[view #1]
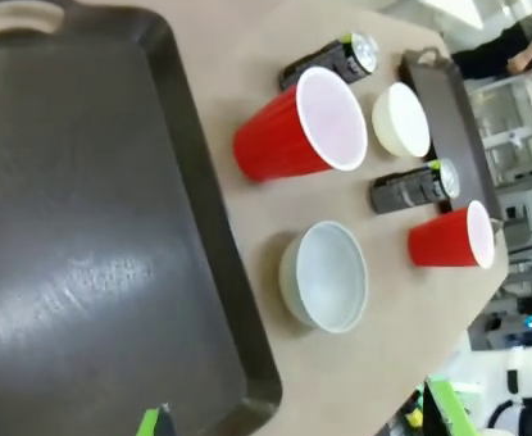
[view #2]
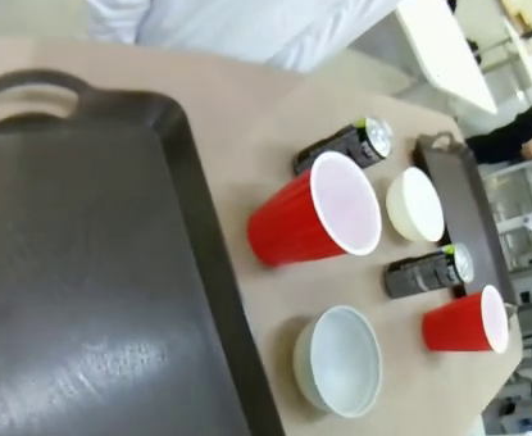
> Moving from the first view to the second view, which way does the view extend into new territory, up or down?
Up.
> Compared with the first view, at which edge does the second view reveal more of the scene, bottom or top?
Top.
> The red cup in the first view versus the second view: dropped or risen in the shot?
Risen.
